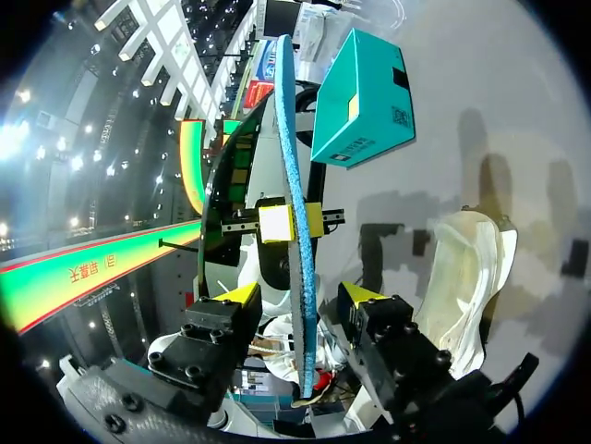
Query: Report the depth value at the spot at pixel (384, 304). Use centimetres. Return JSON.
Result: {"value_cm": 7.7}
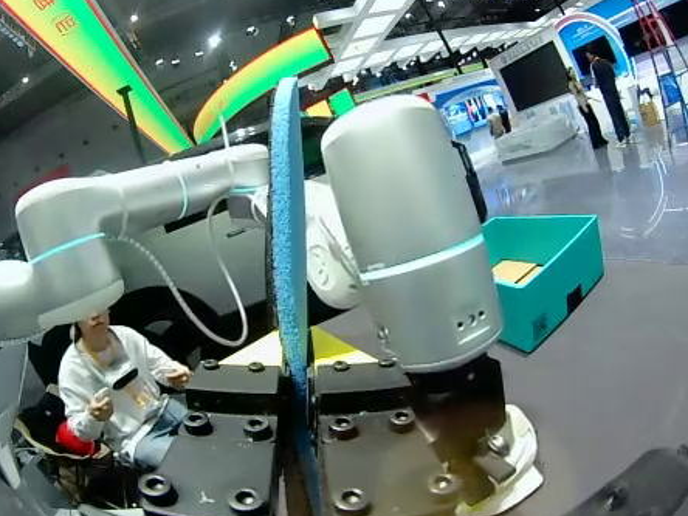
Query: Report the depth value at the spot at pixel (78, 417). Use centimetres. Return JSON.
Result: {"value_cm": 81.3}
